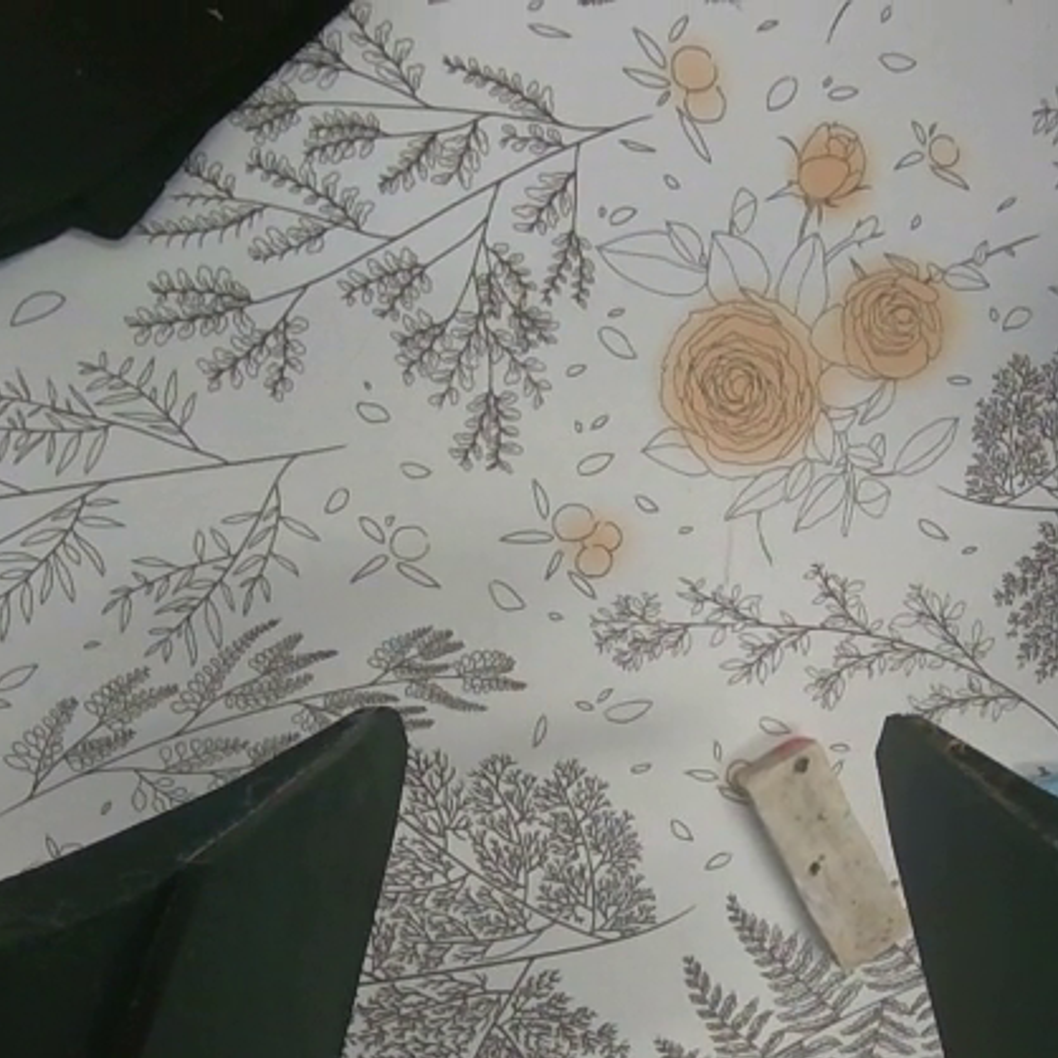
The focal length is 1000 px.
1. Order the speckled whitish eraser block @ column 856, row 909 and the black cloth @ column 18, row 120 by distance to the camera: which is closest?
black cloth
2. Tell me if the speckled whitish eraser block @ column 856, row 909 would slide into a 1.7 in opening without touching the sides. True or false?
true
3. Measure the speckled whitish eraser block @ column 856, row 909 for me, longest side. Give it in inches. Leave out the unit.
2.2
